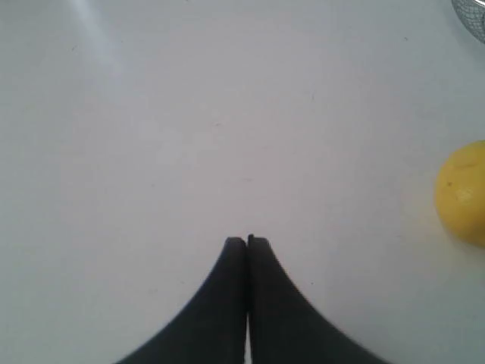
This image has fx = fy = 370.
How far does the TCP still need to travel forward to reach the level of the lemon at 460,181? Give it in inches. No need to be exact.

3 in ahead.

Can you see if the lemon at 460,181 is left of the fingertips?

No

